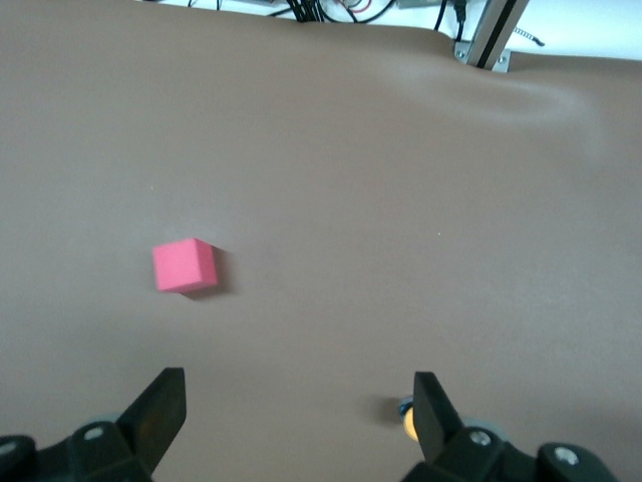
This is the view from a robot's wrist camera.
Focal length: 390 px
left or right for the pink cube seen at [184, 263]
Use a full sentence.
Aligning the TCP with the pink cube seen at [184, 263] requires a shift to the left.
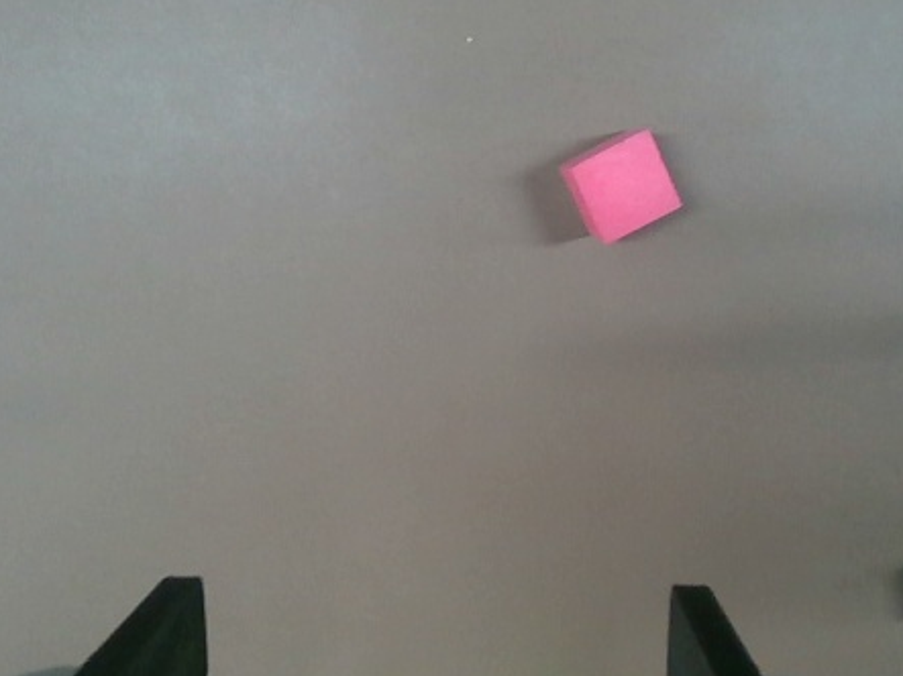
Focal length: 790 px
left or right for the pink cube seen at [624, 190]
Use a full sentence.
Aligning the TCP with the pink cube seen at [624, 190] requires a shift to the right.
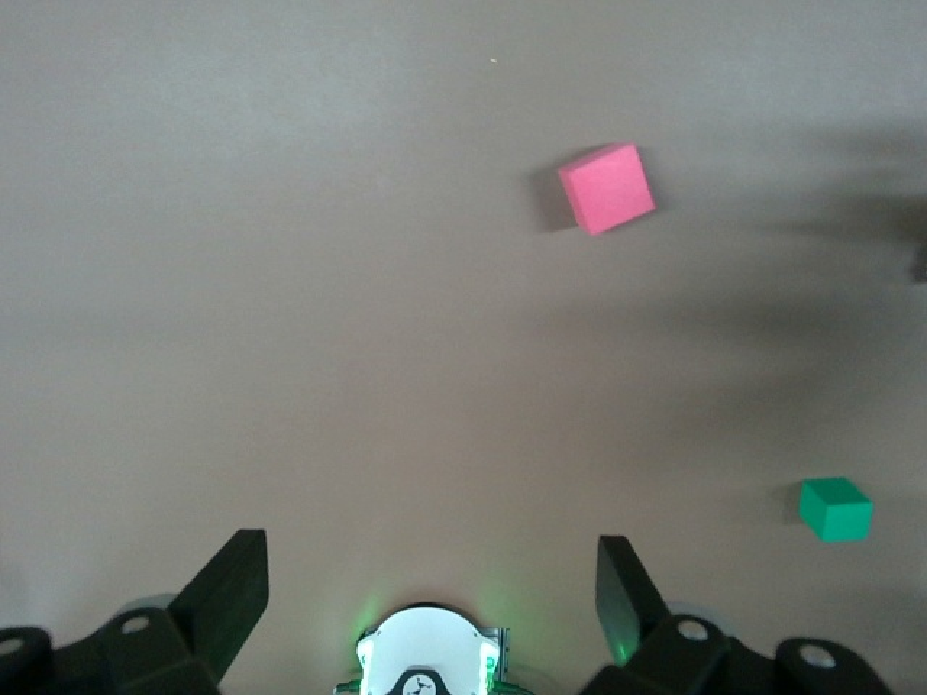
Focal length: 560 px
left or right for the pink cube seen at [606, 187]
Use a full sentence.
Aligning the TCP with the pink cube seen at [606, 187] requires a shift to the right.
